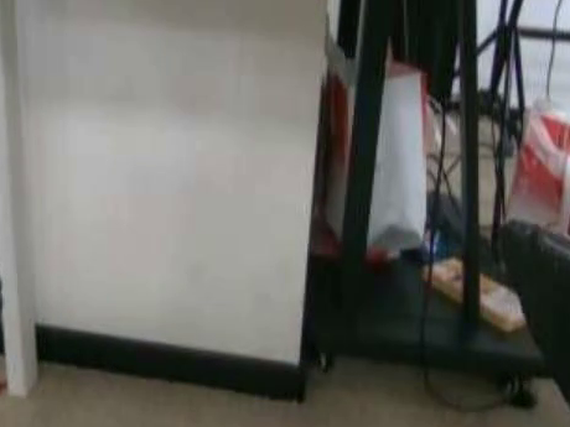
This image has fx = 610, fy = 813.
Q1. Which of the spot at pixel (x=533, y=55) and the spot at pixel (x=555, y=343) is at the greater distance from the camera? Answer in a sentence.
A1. Of the spot at pixel (x=533, y=55) and the spot at pixel (x=555, y=343), the camera is farther from the spot at pixel (x=533, y=55).

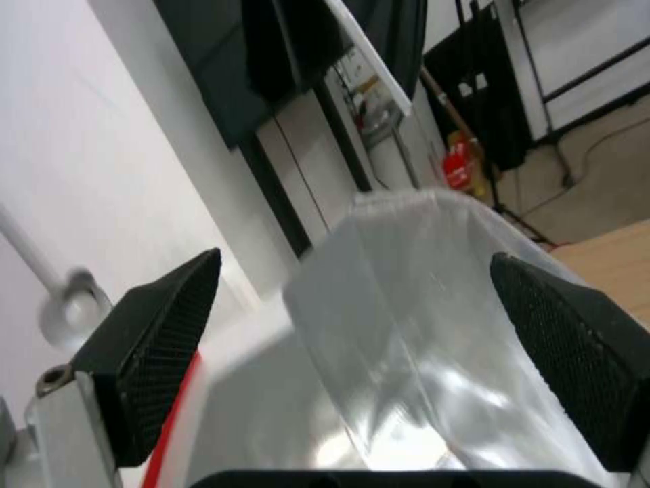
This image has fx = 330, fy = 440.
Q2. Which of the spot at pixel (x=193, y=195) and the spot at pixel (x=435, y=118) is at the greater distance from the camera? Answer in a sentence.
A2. Of the spot at pixel (x=193, y=195) and the spot at pixel (x=435, y=118), the camera is farther from the spot at pixel (x=435, y=118).

